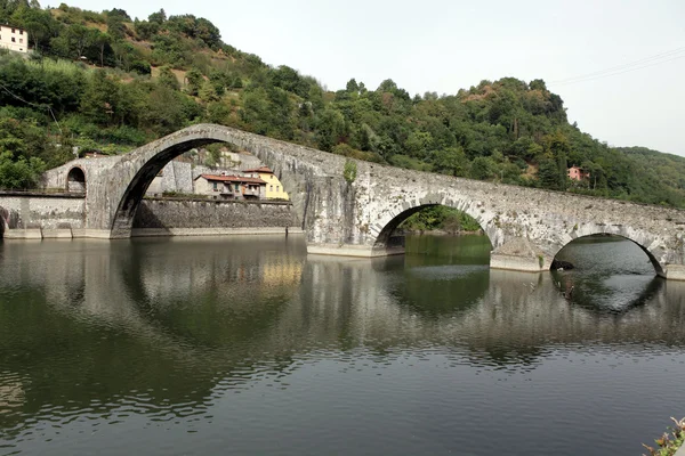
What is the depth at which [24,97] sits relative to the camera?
56.4 m

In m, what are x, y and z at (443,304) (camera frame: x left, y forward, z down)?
(-3.35, 18.94, 2.55)

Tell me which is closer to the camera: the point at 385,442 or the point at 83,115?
the point at 385,442

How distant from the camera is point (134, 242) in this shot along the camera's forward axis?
39594mm

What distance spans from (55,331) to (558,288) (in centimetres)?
1787

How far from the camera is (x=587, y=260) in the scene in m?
35.5

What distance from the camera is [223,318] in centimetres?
1597

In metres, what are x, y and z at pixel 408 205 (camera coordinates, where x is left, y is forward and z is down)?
(-3.35, 29.14, -1.13)

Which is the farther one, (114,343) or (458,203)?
(458,203)

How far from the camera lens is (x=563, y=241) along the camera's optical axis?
25781 millimetres

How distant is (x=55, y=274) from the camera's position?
23172 millimetres

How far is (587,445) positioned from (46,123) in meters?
58.8

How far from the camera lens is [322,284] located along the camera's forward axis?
73.9 ft

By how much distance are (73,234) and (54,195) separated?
10.9ft

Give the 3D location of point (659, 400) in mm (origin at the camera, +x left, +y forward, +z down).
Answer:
(-5775, 10422, 3153)

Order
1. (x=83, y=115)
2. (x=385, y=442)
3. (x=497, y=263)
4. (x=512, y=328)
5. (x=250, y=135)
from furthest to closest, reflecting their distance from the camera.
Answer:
(x=83, y=115) → (x=250, y=135) → (x=497, y=263) → (x=512, y=328) → (x=385, y=442)

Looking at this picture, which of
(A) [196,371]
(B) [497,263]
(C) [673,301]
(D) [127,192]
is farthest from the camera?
(D) [127,192]

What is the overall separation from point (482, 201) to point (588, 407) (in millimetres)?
18121

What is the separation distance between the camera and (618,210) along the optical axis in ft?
81.1

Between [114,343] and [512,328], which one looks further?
[512,328]

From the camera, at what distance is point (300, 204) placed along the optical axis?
31.8 m

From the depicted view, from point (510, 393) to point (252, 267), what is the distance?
18.7 m

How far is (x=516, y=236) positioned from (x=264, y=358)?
1771cm
